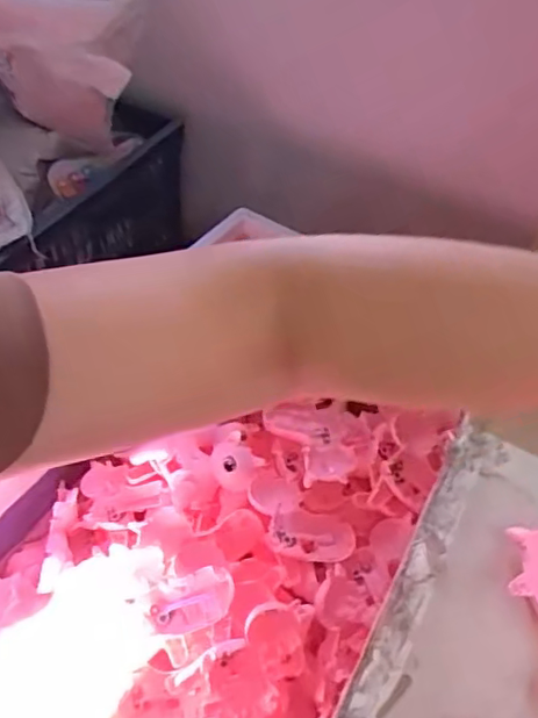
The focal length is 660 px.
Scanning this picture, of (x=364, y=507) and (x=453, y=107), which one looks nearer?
(x=364, y=507)

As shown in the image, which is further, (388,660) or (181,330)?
(388,660)

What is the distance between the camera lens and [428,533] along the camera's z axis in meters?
0.454

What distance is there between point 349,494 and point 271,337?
0.738 m

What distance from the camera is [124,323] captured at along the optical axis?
0.261 metres

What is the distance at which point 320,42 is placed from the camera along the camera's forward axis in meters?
1.189

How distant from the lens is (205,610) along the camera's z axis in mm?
795

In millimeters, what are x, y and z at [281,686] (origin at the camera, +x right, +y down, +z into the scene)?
(17, 398, 820)

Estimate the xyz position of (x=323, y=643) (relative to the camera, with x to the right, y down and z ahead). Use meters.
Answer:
(0.070, 0.356, 0.842)

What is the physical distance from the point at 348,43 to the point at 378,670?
1113mm

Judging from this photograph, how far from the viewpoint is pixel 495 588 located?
0.432m

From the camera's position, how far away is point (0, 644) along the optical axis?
84.3 centimetres

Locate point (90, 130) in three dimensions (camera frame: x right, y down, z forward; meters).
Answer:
(-0.309, -0.396, 1.144)

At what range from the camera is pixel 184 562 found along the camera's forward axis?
0.856 meters

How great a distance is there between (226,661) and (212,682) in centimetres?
5.4

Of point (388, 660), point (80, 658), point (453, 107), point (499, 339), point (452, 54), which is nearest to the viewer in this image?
point (499, 339)

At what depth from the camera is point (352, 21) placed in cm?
113.6

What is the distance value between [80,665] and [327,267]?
71.3 centimetres

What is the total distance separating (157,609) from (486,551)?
480 millimetres

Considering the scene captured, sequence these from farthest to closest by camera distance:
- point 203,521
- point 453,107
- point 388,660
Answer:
point 453,107 → point 203,521 → point 388,660

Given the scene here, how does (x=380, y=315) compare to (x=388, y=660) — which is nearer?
(x=380, y=315)

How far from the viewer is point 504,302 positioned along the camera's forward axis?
10.31 inches

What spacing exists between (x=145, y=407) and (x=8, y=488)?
0.691 metres
